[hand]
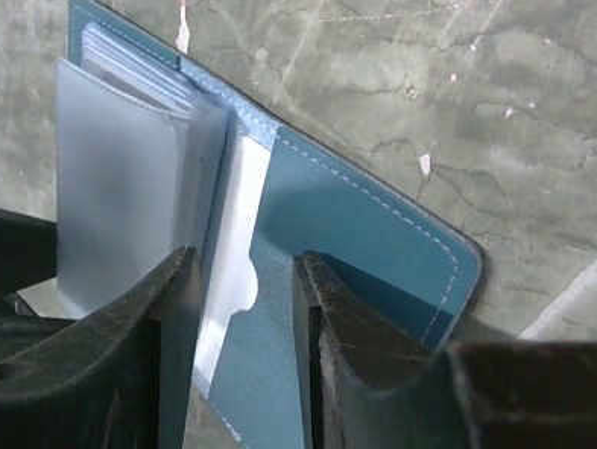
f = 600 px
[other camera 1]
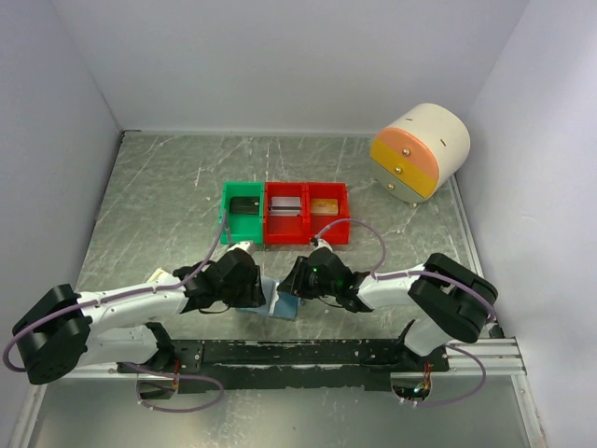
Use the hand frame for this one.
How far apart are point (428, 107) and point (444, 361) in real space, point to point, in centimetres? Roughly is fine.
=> about 9 centimeters
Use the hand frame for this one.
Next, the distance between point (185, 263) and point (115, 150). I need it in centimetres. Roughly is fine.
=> about 6 centimeters
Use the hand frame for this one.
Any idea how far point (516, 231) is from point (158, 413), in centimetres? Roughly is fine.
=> about 7 centimeters
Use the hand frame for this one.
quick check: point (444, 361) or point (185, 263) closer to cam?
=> point (444, 361)
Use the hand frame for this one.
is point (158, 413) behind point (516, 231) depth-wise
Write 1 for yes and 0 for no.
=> 0
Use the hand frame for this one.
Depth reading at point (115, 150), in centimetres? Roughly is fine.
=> about 17 centimeters
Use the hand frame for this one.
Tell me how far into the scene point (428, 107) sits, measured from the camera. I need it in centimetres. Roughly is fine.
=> about 12 centimeters
